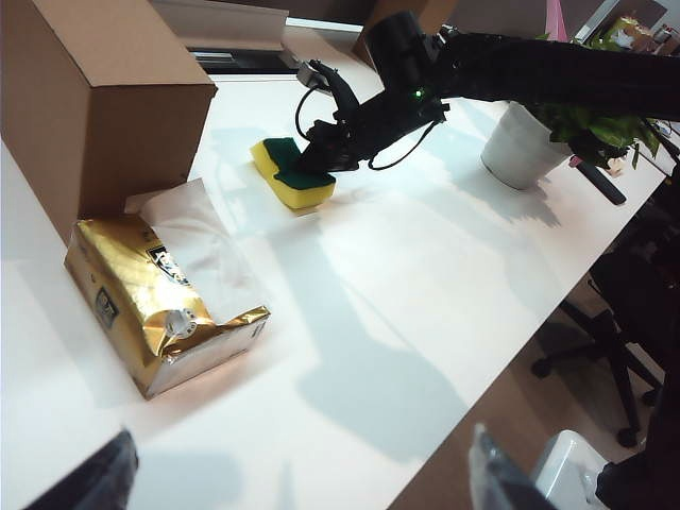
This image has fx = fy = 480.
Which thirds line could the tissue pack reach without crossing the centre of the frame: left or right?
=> left
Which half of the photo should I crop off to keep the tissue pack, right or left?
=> right
